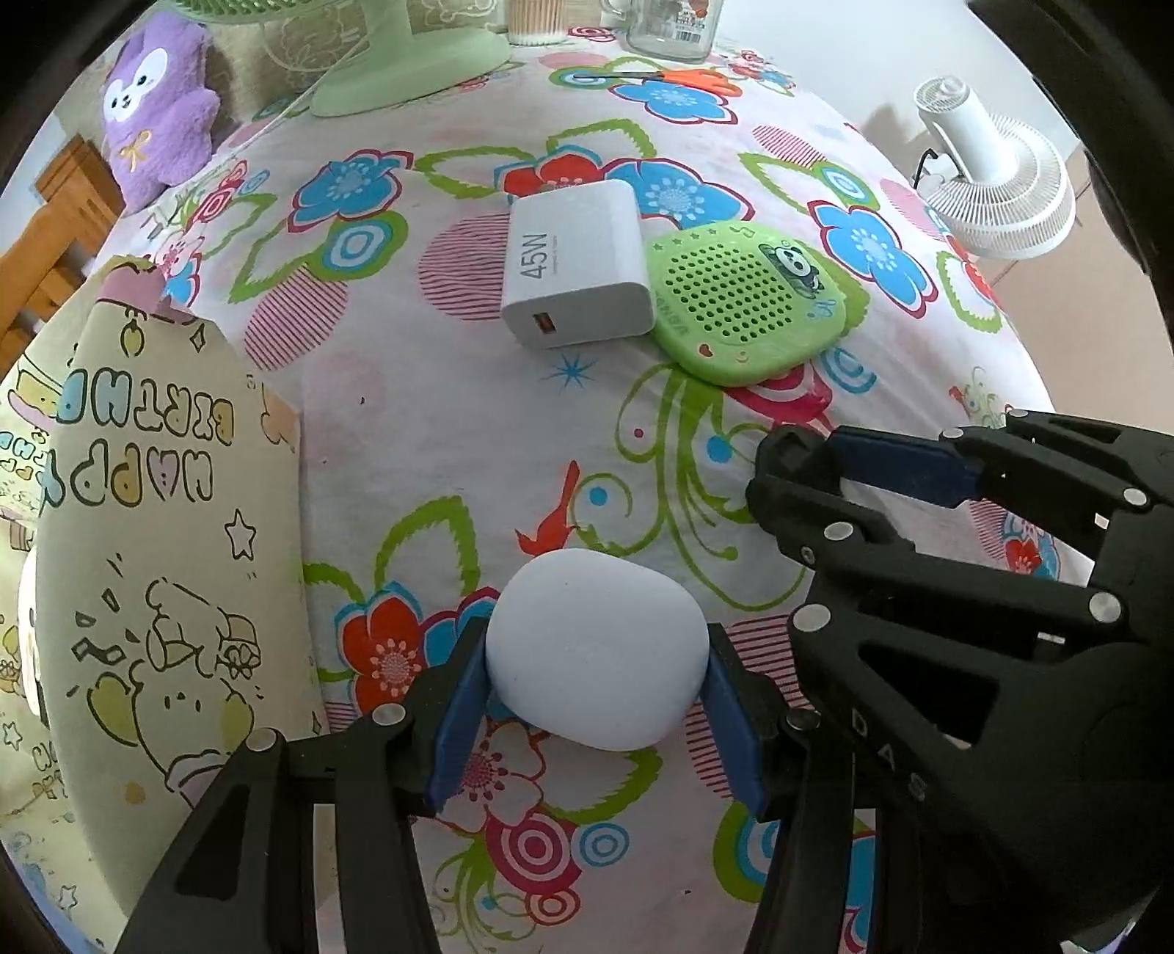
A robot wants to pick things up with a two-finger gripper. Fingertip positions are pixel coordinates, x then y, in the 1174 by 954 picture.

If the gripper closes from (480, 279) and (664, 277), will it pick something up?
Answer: Yes

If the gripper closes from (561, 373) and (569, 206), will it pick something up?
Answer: Yes

